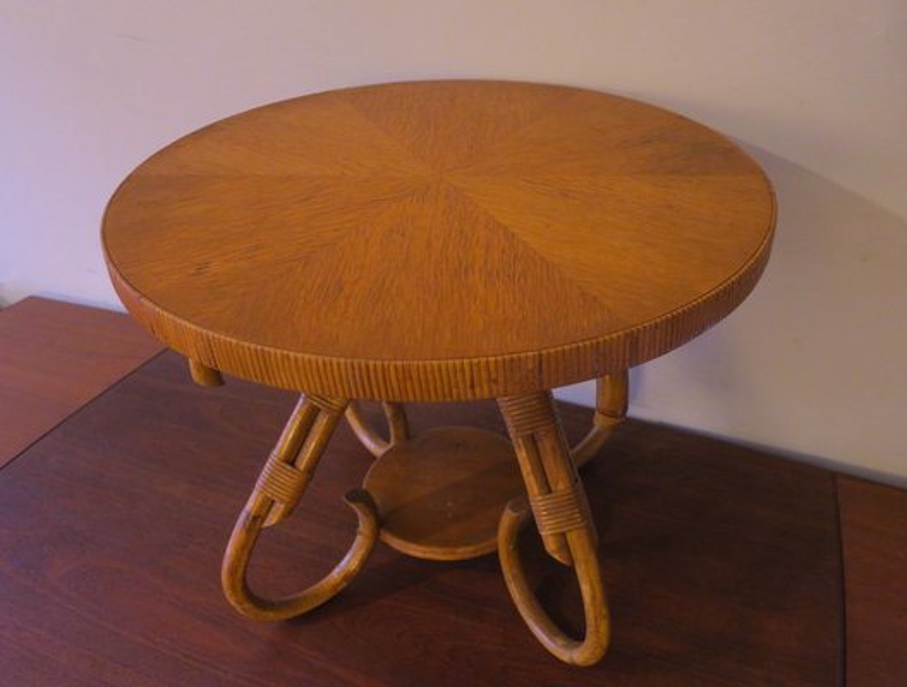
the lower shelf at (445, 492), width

Around 0.176 meters.

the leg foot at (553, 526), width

Around 0.092 meters.

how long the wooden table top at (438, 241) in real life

Around 0.577 meters.

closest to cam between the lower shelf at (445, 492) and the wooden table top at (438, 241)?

The wooden table top.

